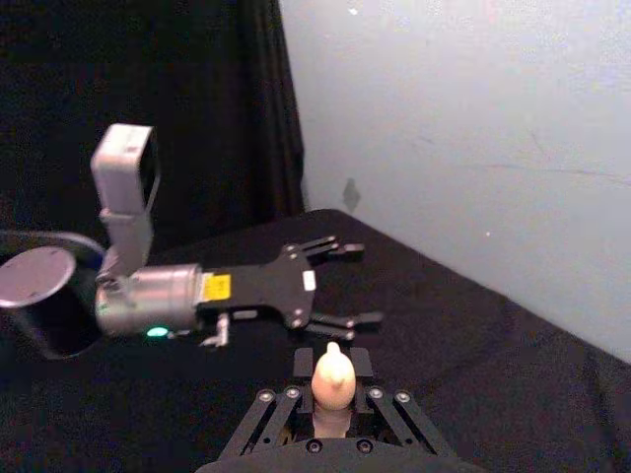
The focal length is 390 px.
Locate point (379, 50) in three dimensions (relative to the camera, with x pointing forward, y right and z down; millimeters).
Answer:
(590, 101, -285)

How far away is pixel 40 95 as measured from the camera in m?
0.706

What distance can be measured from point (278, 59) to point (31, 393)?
744 mm

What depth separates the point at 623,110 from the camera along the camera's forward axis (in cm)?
33.2

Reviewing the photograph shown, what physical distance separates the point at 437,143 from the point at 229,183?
1.759 feet

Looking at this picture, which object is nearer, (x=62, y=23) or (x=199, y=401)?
(x=199, y=401)

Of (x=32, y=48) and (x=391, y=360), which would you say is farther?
(x=32, y=48)

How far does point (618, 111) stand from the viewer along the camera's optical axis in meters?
0.335

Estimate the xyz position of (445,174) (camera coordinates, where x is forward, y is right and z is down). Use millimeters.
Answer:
(540, 184, -86)

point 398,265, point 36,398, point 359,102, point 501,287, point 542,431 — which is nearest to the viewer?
point 542,431

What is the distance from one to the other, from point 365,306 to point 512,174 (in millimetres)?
238

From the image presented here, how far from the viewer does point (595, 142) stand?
14.11 inches

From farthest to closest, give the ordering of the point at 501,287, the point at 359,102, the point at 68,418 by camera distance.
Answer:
1. the point at 359,102
2. the point at 501,287
3. the point at 68,418

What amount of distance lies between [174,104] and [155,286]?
623 millimetres

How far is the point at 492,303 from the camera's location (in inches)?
19.05

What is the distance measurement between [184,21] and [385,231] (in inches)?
22.94

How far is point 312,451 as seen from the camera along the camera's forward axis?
0.313 feet

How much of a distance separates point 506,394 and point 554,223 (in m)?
0.190

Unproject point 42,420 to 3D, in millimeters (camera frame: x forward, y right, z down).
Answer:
(369, -259, 176)

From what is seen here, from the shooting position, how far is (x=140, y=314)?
30.0cm

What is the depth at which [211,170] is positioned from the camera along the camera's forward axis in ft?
2.936

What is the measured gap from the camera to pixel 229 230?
96.0 cm

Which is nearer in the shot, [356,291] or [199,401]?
[199,401]
